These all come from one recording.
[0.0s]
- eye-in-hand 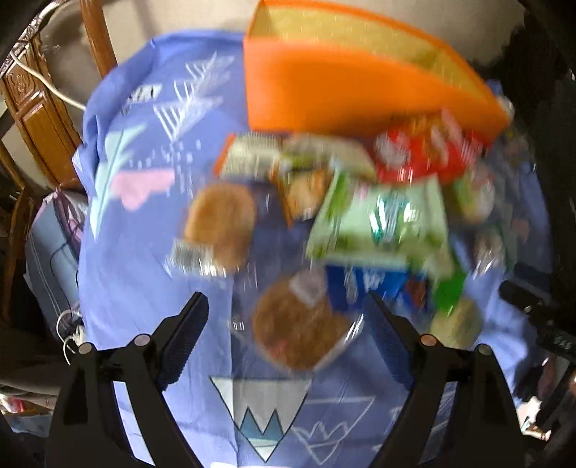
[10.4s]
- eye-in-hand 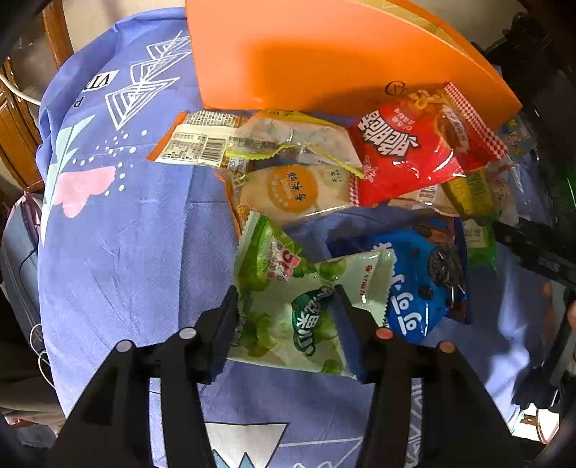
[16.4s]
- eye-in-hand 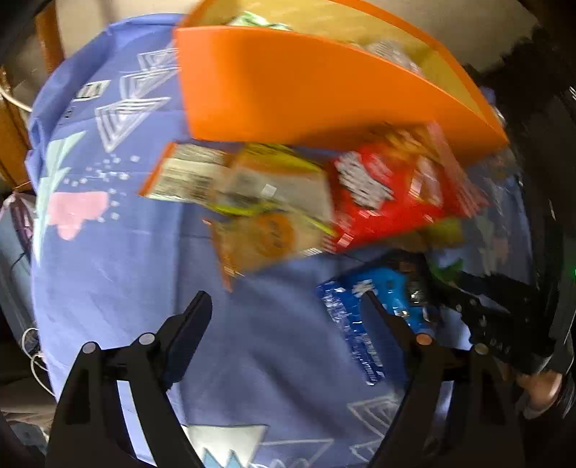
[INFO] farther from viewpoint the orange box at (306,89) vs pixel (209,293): pixel (209,293)
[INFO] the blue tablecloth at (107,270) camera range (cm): 13.9
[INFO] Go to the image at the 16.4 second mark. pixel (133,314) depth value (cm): 13.7
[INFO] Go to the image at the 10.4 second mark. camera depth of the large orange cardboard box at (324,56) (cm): 12.0
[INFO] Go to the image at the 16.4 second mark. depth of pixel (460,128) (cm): 14.8
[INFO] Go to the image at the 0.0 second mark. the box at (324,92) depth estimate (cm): 17.8
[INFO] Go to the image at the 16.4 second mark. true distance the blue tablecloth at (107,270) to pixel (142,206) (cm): 6.4
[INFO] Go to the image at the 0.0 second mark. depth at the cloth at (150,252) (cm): 18.8
